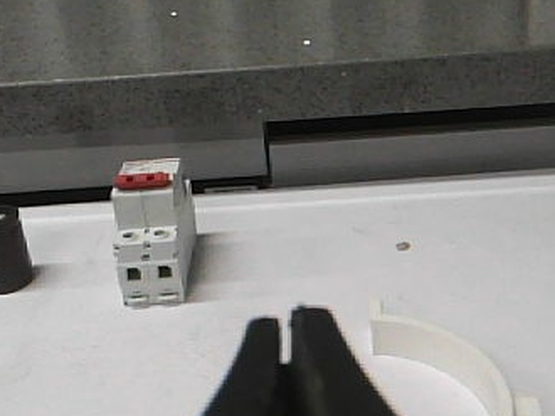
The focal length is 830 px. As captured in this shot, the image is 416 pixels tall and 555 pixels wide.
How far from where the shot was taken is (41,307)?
0.491m

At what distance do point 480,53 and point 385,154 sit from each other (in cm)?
10.0

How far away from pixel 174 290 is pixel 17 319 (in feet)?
0.300

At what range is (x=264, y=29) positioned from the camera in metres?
0.629

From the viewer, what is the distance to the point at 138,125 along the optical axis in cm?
56.5

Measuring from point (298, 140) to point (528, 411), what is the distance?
0.283 meters

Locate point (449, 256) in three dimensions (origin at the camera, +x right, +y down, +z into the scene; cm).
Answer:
(10.4, 2.9, 50.1)

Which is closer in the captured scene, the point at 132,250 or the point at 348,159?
the point at 132,250

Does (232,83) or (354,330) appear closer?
(354,330)

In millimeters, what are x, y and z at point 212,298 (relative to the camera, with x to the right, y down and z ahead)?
(-37, 52, 484)

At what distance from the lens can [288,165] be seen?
59.9 cm

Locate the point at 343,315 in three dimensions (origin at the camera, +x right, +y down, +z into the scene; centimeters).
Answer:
(3.7, 5.9, 46.0)

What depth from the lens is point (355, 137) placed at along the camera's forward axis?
588mm

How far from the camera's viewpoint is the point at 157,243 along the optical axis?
0.462 m

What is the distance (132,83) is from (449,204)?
0.228 meters

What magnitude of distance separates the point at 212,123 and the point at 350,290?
0.526ft

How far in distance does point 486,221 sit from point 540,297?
8.6cm

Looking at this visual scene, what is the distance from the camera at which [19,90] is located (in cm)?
55.2

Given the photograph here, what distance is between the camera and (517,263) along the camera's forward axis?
1.605ft

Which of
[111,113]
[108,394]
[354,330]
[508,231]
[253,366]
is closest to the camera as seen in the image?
[253,366]

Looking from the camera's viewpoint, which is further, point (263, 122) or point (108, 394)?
point (263, 122)

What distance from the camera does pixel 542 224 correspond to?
1.722ft

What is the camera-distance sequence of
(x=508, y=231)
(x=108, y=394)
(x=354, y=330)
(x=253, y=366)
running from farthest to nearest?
(x=508, y=231) → (x=354, y=330) → (x=108, y=394) → (x=253, y=366)
